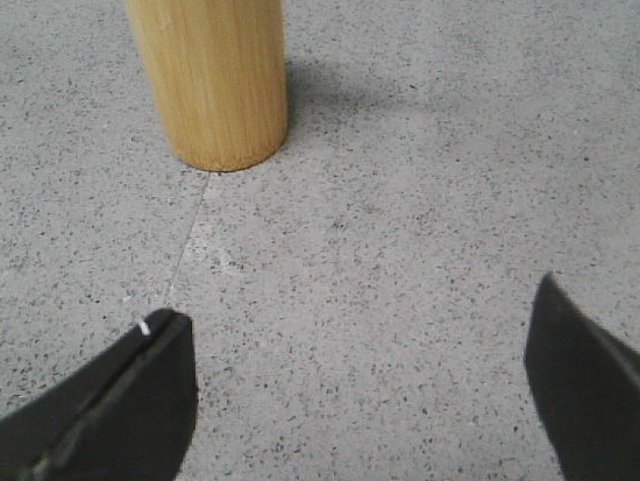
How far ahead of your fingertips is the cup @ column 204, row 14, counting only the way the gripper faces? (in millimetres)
187 mm
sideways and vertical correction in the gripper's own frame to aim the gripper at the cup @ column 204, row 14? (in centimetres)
left: 7.2 cm and up: 5.2 cm
